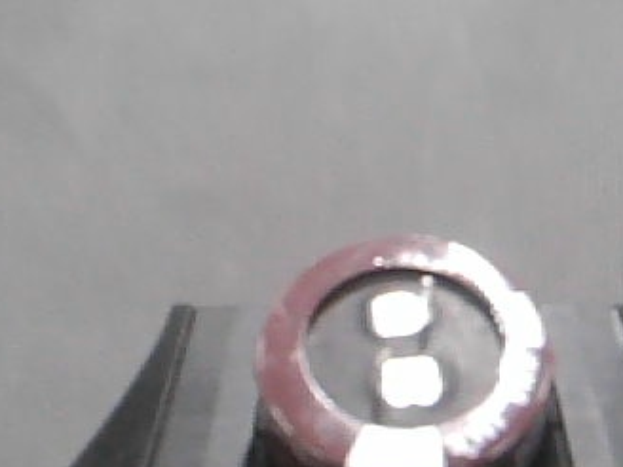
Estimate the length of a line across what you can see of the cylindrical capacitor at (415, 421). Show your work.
Physical size ≈ 2.7 cm
Endpoints: (261, 421), (546, 421)
Apparent size = 546 - 261 = 285 px
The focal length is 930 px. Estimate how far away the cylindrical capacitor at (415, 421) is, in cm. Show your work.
Distance = focal length * physical size / apparent size = 930 * 2.7 / 285 = 8.8 cm
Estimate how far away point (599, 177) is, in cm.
61.5
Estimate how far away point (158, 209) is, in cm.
56.8
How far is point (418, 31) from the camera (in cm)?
73.8
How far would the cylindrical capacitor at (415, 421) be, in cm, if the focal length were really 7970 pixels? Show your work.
Distance = focal length * physical size / apparent size = 7970 * 2.7 / 285 = 75.5 cm
